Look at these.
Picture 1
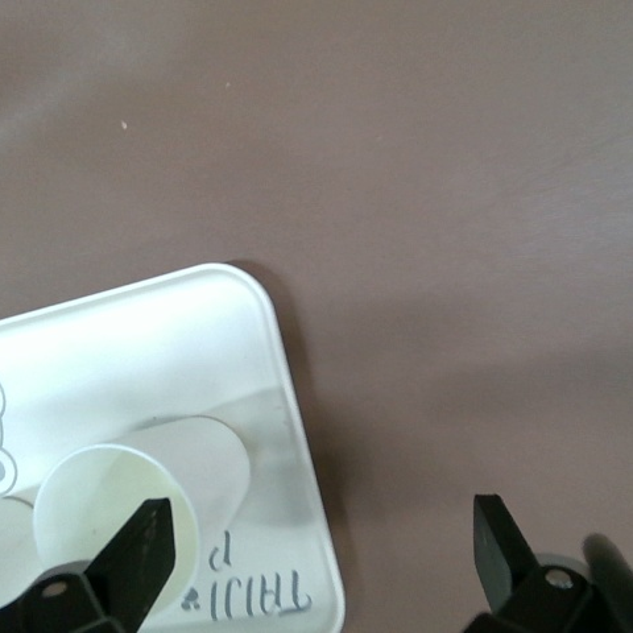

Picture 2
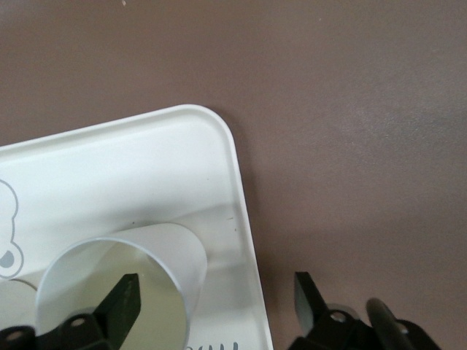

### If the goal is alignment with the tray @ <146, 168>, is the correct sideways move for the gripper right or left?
left

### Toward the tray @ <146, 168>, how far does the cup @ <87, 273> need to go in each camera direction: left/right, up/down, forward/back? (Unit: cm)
2.2 to the right, 6.4 up and 4.2 forward

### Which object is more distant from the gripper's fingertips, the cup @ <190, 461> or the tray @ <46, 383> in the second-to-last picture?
tray

